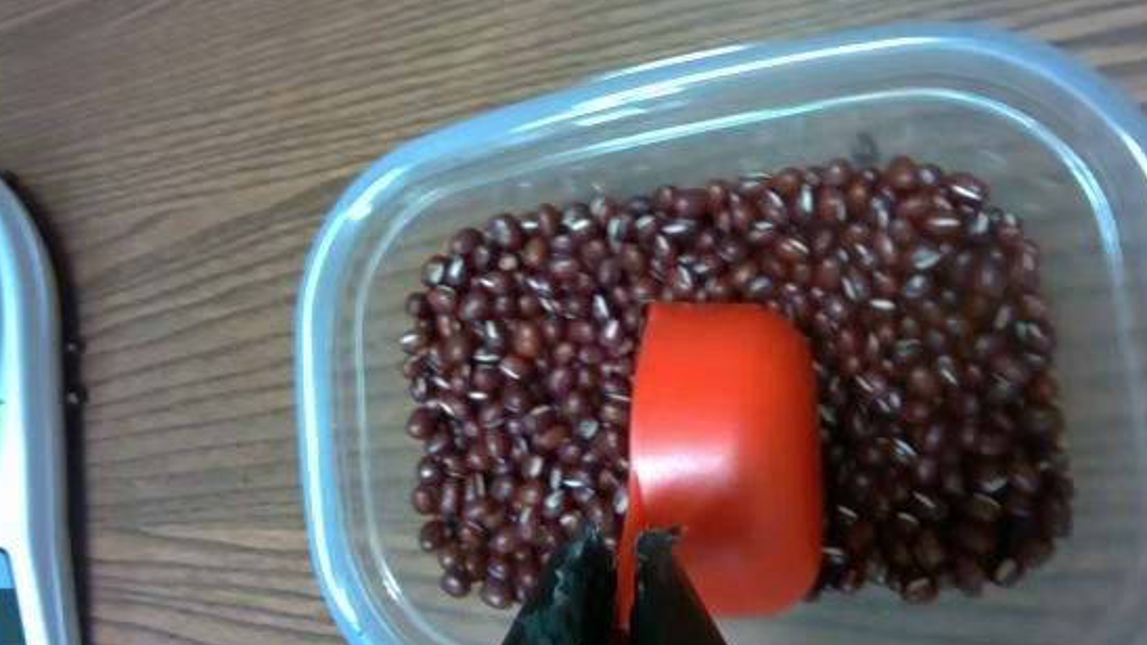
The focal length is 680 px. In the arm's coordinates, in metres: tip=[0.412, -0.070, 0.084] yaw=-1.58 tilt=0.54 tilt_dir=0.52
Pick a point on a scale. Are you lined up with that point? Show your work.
Scale: pixel (21, 587)
Going straight down, the gripper lands at: (664, 539)
Offset right in the picture ~ -0.253 m
Offset up in the picture ~ -0.056 m
Picture right, in the arm's axes = (cos(yaw), sin(yaw)) = (cos(-1.58), sin(-1.58)) = (-0.009, -1.000)
Picture up, in the arm's axes = (-sin(yaw), cos(yaw)) = (1.000, -0.009)
Move = offset right * picture right + offset up * picture up = -0.253 * (-0.009, -1.000) + (-0.056) * (1.000, -0.009) = (-0.054, 0.254) m
Goal = tip + move = (0.412, -0.070) + (-0.054, 0.254) = (0.358, 0.184) m
Distance to move = sqrt((-0.054)**2 + 0.254**2) = 0.260 m
Lined up (within 0.02 m)? 0.260 >= 0.02, so no
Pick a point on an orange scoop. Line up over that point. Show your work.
Orange scoop: pixel (725, 424)
Going straight down, the gripper lands at: (664, 539)
Offset right in the picture ~ 0.009 m
Offset up in the picture ~ 0.019 m
Picture right, in the arm's axes = (cos(yaw), sin(yaw)) = (cos(-1.58), sin(-1.58)) = (-0.009, -1.000)
Picture up, in the arm's axes = (-sin(yaw), cos(yaw)) = (1.000, -0.009)
Move = offset right * picture right + offset up * picture up = 0.009 * (-0.009, -1.000) + 0.019 * (1.000, -0.009) = (0.019, -0.009) m
Goal = tip + move = (0.412, -0.070) + (0.019, -0.009) = (0.431, -0.079) m
Distance to move = sqrt(0.019**2 + (-0.009)**2) = 0.021 m
Lined up already (within 0.02 m)? 0.021 >= 0.02, so no
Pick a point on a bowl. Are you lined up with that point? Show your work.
Bowl: pixel (1110, 623)
Going straight down, the gripper lands at: (664, 539)
Offset right in the picture ~ 0.087 m
Offset up in the picture ~ -0.030 m
Picture right, in the arm's axes = (cos(yaw), sin(yaw)) = (cos(-1.58), sin(-1.58)) = (-0.009, -1.000)
Picture up, in the arm's axes = (-sin(yaw), cos(yaw)) = (1.000, -0.009)
Move = offset right * picture right + offset up * picture up = 0.087 * (-0.009, -1.000) + (-0.030) * (1.000, -0.009) = (-0.031, -0.087) m
Goal = tip + move = (0.412, -0.070) + (-0.031, -0.087) = (0.381, -0.157) m
Distance to move = sqrt((-0.031)**2 + (-0.087)**2) = 0.092 m
Lined up (within 0.02 m)? 0.092 >= 0.02, so no
